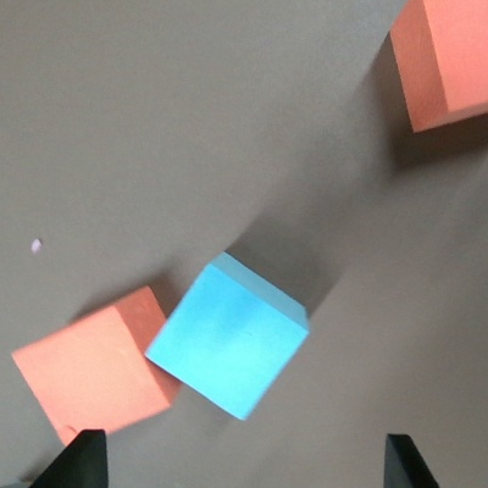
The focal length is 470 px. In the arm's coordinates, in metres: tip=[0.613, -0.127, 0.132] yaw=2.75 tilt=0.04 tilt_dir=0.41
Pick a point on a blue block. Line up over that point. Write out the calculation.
Blue block: at (227, 337)
Going straight down, the gripper lands at: (260, 383)
Offset right in the picture ≈ -0.016 m
Offset up in the picture ≈ 0.025 m
Picture right, in the arm's axes = (cos(yaw), sin(yaw)) = (cos(2.75), sin(2.75)) = (-0.924, 0.382)
Picture up, in the arm's axes = (-sin(yaw), cos(yaw)) = (-0.382, -0.924)
Move = offset right × picture right + offset up × picture up = -0.016 × (-0.924, 0.382) + 0.025 × (-0.382, -0.924) = (0.005, -0.029) m
Target = tip + move = (0.613, -0.127) + (0.005, -0.029) = (0.618, -0.156) m
Length of the move = √(0.005² + (-0.029)²) = 0.029 m
Lined up before moving (within 0.02 m)? 0.029 ≥ 0.02, so no
